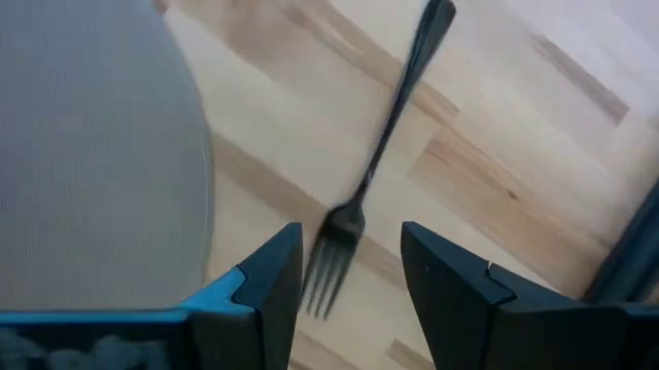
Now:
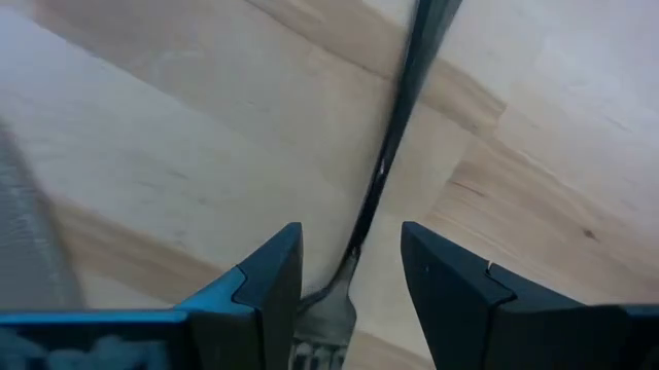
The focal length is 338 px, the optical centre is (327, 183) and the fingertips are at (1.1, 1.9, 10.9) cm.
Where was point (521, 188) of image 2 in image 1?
[470, 161]
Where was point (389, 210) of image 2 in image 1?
[388, 161]
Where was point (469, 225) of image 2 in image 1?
[437, 179]
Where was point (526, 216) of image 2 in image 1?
[473, 179]
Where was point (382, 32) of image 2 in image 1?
[391, 63]
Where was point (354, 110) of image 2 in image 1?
[372, 103]
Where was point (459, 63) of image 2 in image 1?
[433, 84]
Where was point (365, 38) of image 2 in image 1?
[381, 66]
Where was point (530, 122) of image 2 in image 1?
[475, 122]
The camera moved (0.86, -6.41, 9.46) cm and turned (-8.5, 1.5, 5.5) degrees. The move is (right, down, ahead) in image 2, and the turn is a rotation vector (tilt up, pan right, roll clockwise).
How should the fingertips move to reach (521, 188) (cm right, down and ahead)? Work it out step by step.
Same point in image 1: (470, 161)
Lens distortion: small
Corrected for the turn = (470, 161) rotated by (8.5, -1.5, -5.5) degrees = (458, 97)
Disparity in y = 97 − 188 = -91 px
Pixels from centre = 97 − 183 = -86 px
Depth = (focal length × move down − pixels from centre × move ahead) / disparity = (338 × (-6.41) − (-86) × 9.46) / (-91) = (-2166.58 − (-813.56)) / (-91) = -1353.02 / (-91) = 14.9 cm
Right of the camera ≈ 8.7 cm
Down from the camera ≈ 0.3 cm
Offset = (right, down, depth) − fingertips = (8.7, 0.3, 14.9) − (1.1, 1.9, 10.9) = (7.6, -1.6, 4.0) cm
Between the fingers? no
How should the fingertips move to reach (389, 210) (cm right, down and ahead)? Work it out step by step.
Same point in image 1: (388, 161)
Lens distortion: small
Corrected for the turn = (388, 161) rotated by (8.5, -1.5, -5.5) degrees = (375, 105)
Disparity in y = 105 − 210 = -105 px
Pixels from centre = 105 − 183 = -78 px
Depth = (focal length × move down − pixels from centre × move ahead) / disparity = (338 × (-6.41) − (-78) × 9.46) / (-105) = (-2166.58 − (-737.88)) / (-105) = -1428.7 / (-105) = 13.6 cm
Right of the camera = (x − centre x) × depth / focal length = (389 − 327) × 13.6 / 338 = 2.5 cm
Down from the camera = (y − centre y) × depth / focal length = (210 − 183) × 13.6 / 338 = 1.1 cm
Offset = (right, down, depth) − fingertips = (2.5, 1.1, 13.6) − (1.1, 1.9, 10.9) = (1.4, -0.8, 2.7) cm
Between the fingers? no
